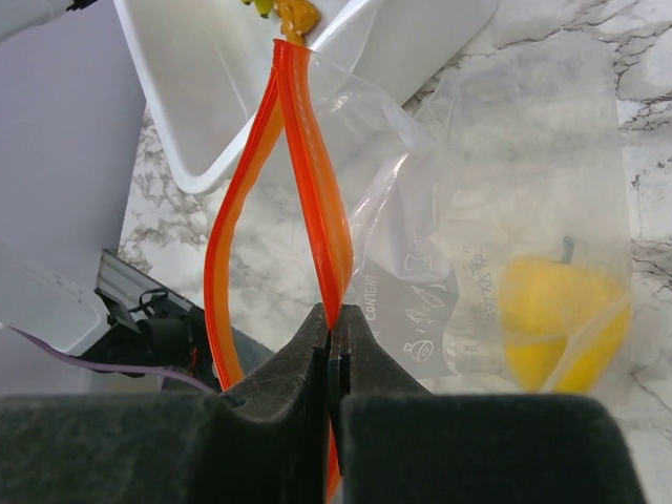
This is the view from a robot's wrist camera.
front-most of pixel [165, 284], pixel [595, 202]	pixel [595, 202]
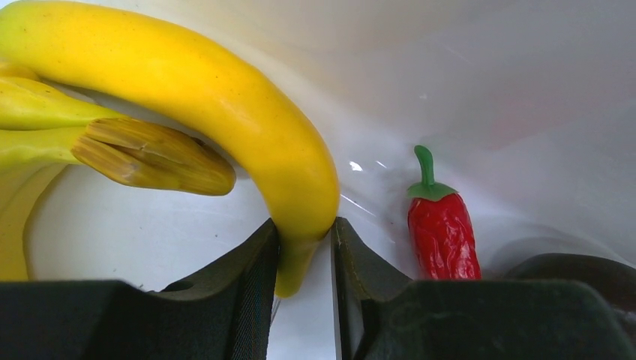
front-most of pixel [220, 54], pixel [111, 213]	pixel [220, 54]
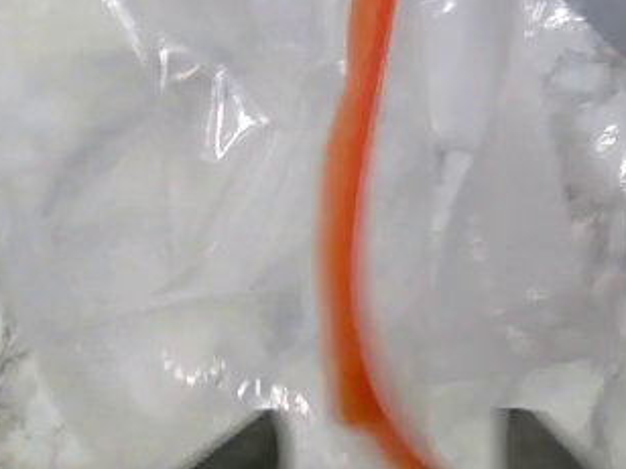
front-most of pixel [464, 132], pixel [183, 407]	pixel [183, 407]
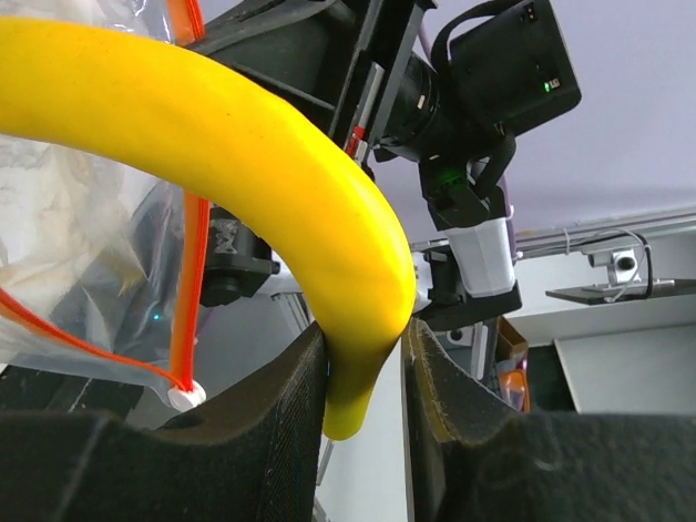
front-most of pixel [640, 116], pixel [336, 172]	pixel [336, 172]
